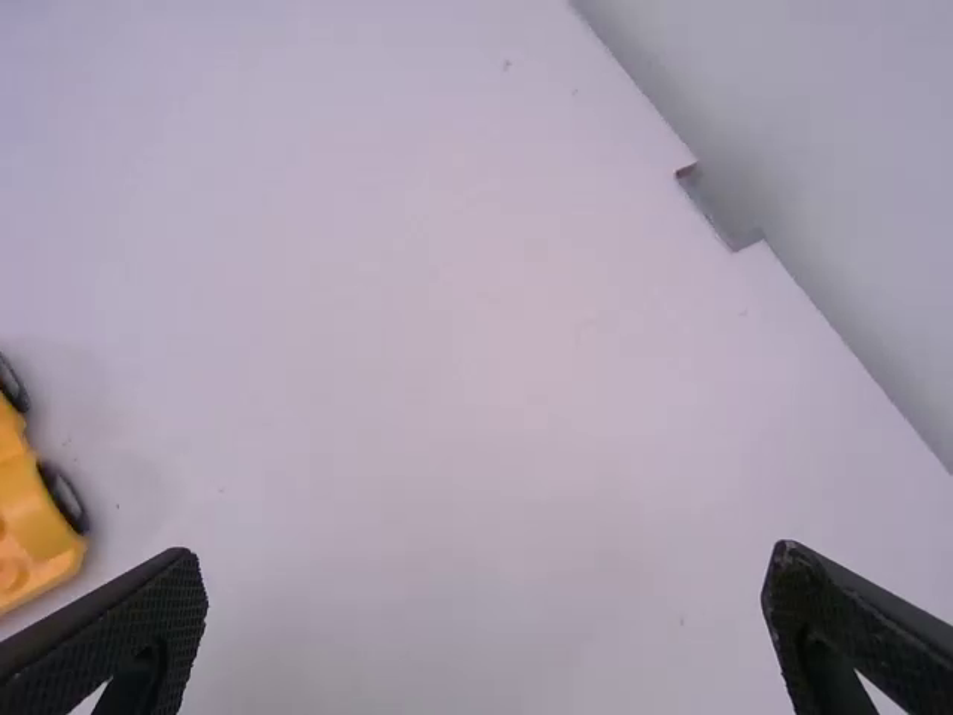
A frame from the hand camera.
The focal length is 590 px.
**Question:** Tell me the along-axis distance from the gripper's tips to the black wheel seen at (61, 490).
**Answer:** I'd say 8.0 cm.

**Question:** Tell me if the black wheel seen at (61, 490) is further right than the fingers. (yes/no)
**Answer:** No

